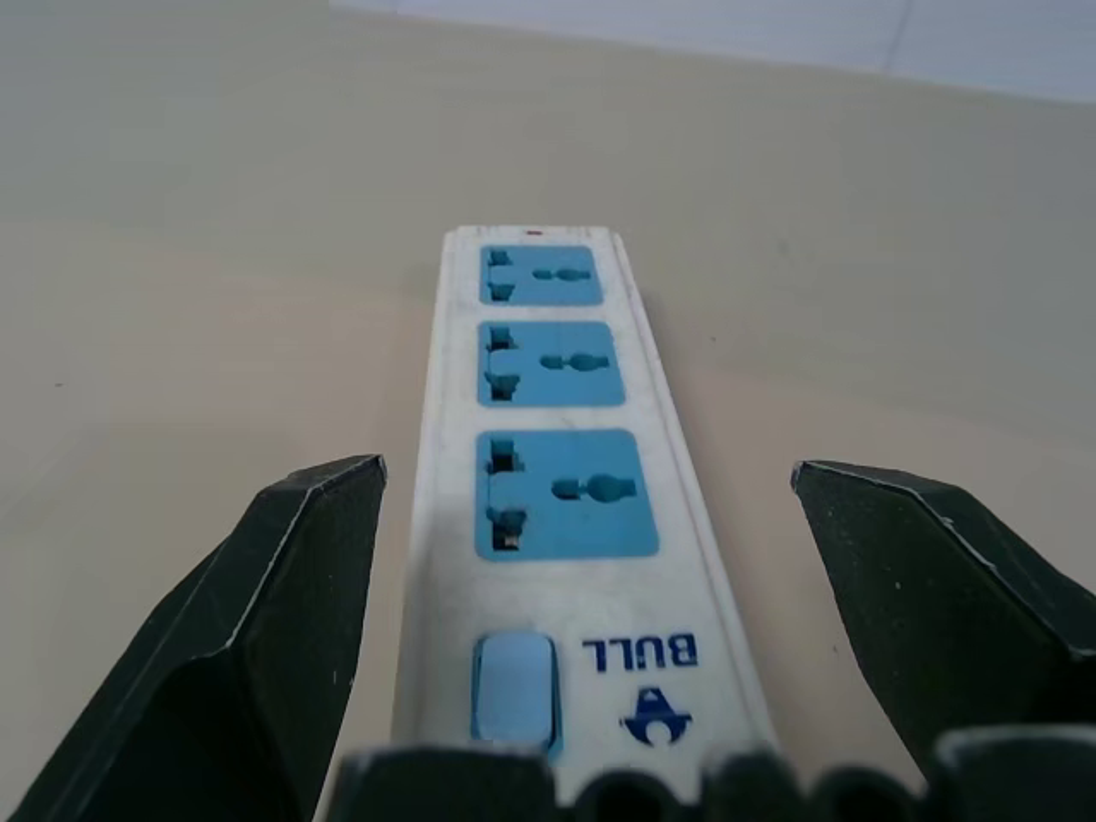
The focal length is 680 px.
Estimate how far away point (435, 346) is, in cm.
16.0
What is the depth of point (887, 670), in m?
0.082
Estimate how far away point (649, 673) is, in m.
0.100
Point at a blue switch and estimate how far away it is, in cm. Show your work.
Position in the image: (518, 689)
Opposite edges: (471, 693), (559, 693)
Apparent span = 559 - 471 = 88 px
Physical span ≈ 1.3 cm
Depth = focal length × physical span / apparent span = 680 × 1.3 / 88 = 10.0 cm
